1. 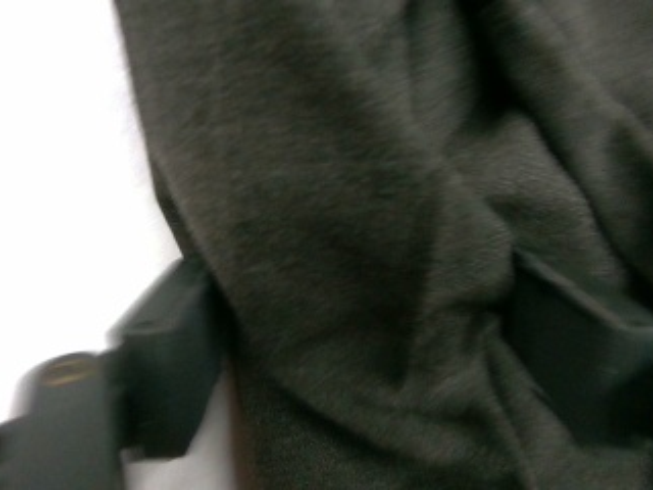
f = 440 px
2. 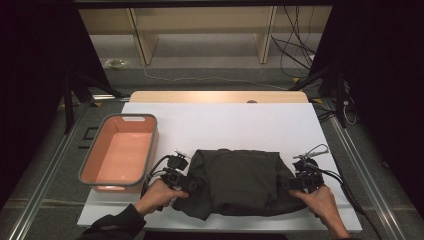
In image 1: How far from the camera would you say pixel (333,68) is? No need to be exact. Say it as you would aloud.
Ninety-five millimetres.
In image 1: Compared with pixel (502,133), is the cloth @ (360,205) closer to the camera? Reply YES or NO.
YES.
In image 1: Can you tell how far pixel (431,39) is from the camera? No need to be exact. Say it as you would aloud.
One hundred forty-nine millimetres.
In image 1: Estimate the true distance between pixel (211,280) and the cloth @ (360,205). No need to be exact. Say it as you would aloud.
Thirty-six millimetres.
